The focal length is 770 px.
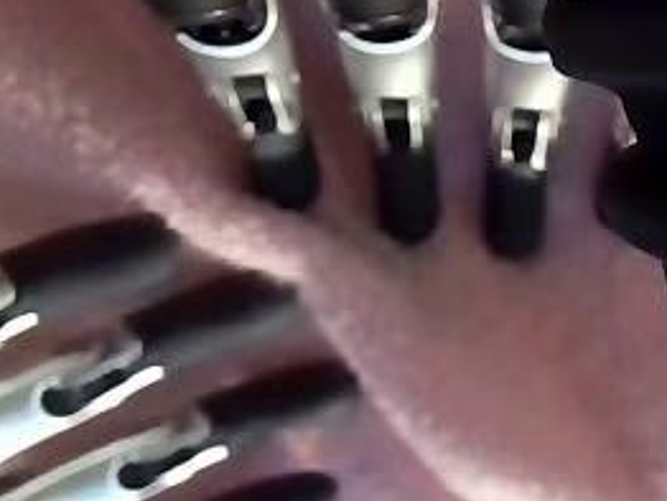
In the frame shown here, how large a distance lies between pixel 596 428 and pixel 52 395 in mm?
111

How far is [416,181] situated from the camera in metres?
0.17

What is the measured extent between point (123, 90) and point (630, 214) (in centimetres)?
12.2

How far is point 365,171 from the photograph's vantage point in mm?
166

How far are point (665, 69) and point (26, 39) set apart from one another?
136mm

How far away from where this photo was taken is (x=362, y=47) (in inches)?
5.66

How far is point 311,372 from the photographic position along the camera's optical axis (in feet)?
0.56

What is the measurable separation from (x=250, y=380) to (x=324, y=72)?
66 millimetres

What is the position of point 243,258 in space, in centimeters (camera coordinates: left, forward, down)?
(1.8, 17.0, 0.2)

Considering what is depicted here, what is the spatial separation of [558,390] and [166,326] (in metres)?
0.09

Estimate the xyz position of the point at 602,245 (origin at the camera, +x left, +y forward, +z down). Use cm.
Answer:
(-5.7, 15.9, -0.1)

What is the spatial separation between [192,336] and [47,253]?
0.03m

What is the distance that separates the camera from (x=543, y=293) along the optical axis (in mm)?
168

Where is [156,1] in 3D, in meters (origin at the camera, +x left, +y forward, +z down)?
(0.023, 0.119, -0.033)

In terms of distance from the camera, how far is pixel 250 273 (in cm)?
17.0

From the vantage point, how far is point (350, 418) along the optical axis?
0.561 ft

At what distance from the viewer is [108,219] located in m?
0.17

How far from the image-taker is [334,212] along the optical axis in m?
0.17
